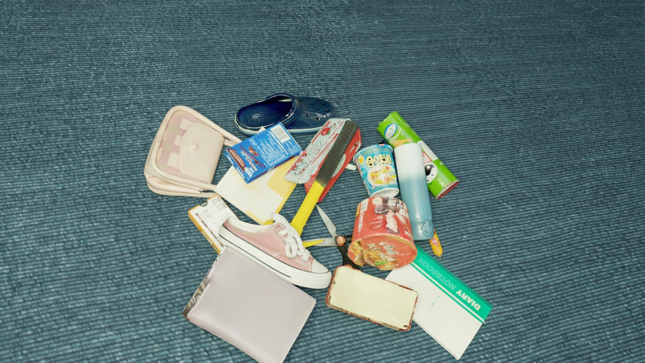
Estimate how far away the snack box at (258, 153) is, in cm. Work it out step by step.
Edges: (234, 167), (291, 135)
Actual size across the view ~ 14.6 cm
Size in the image = sqrt((291 - 234)**2 + (167 - 135)**2) = 65 px
Focal length ~ 460 px
Distance = focal length * actual size / size in the image = 460 * 14.6 / 65 = 103.3 cm
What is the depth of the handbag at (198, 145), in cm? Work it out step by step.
Edges: (199, 112), (159, 194)
Actual size across the view ~ 20.2 cm
Size in the image = sqrt((199 - 159)**2 + (194 - 112)**2) = 91 px
Distance = focal length * actual size / size in the image = 460 * 20.2 / 91 = 102.1 cm
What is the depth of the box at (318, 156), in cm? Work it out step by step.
Edges: (351, 121), (304, 186)
Actual size across the view ~ 18.5 cm
Size in the image = sqrt((351 - 304)**2 + (186 - 121)**2) = 80 px
Distance = focal length * actual size / size in the image = 460 * 18.5 / 80 = 106.4 cm
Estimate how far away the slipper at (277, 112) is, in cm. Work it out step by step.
Edges: (235, 115), (335, 112)
Actual size across the view ~ 24.4 cm
Size in the image = sqrt((335 - 235)**2 + (115 - 112)**2) = 100 px
Distance = focal length * actual size / size in the image = 460 * 24.4 / 100 = 112.2 cm
